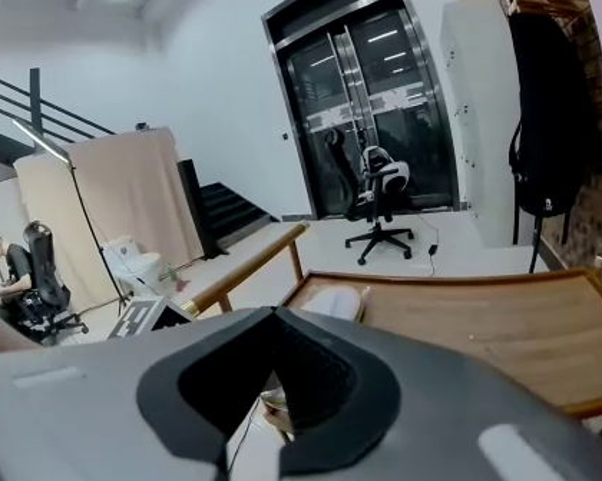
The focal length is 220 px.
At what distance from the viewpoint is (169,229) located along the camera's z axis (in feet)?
7.80

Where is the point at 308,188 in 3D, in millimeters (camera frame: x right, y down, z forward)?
(121, -756, 3086)

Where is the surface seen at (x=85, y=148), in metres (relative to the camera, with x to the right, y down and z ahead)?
(-2.281, -0.887, 1.509)

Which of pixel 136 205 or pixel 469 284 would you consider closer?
pixel 469 284

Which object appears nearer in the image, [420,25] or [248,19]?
[420,25]

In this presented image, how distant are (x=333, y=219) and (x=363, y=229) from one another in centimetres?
66.3

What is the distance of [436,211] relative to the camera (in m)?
2.46

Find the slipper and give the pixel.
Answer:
(334, 301)

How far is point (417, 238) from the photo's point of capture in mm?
1996

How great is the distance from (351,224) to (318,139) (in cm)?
128.6

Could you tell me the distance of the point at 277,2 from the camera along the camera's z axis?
1.92m

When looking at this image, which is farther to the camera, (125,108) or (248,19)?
(125,108)

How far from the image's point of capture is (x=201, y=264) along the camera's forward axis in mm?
2611

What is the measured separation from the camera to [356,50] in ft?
6.80

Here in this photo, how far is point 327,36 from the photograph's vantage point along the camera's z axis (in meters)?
2.10

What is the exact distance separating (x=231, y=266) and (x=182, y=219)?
0.91m

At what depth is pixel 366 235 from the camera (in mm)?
2047

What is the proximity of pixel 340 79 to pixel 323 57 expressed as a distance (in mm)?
405

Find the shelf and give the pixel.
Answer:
(499, 327)
